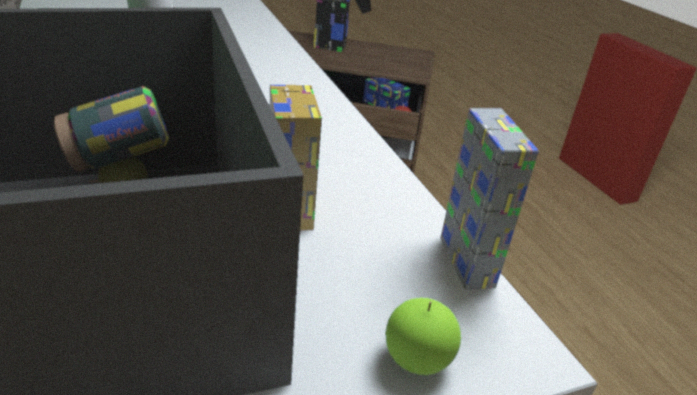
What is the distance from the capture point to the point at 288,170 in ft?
1.28

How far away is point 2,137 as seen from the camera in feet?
2.24

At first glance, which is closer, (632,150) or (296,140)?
(296,140)

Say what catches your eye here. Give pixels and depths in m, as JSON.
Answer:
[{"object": "jar", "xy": [111, 129], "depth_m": 0.618}, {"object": "box", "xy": [486, 196], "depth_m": 0.571}]

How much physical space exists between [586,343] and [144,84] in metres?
1.43

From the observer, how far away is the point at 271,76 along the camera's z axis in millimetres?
1090

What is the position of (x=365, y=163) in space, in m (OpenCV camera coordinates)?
(0.025, -0.051, 0.844)

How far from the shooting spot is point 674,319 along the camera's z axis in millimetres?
1754

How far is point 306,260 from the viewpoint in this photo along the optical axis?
2.130 ft

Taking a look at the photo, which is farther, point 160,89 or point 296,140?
point 160,89

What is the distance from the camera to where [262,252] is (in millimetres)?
412

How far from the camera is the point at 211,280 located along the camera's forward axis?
411 millimetres

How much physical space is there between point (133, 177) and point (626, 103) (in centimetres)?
202.6

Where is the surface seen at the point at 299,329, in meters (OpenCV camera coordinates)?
(-0.049, 0.130, 0.562)

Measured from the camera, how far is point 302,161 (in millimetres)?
638

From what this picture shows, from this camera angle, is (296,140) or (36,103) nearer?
(296,140)

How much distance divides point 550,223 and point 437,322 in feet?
5.76

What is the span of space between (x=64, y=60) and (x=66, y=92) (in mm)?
41
